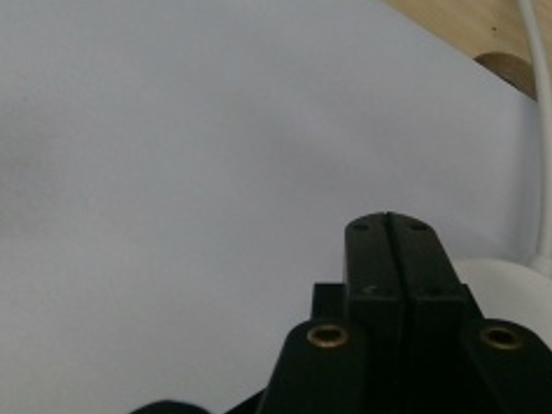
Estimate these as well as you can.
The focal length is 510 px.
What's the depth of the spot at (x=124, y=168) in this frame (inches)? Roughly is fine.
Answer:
8 in
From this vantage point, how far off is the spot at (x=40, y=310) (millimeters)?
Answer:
174 mm
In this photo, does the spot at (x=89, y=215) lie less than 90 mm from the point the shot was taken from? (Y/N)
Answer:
N
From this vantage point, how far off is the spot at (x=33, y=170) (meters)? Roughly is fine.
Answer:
0.19 m
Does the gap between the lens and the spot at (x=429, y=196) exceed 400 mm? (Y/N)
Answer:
N
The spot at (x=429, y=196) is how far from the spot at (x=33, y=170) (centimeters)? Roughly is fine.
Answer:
15 cm
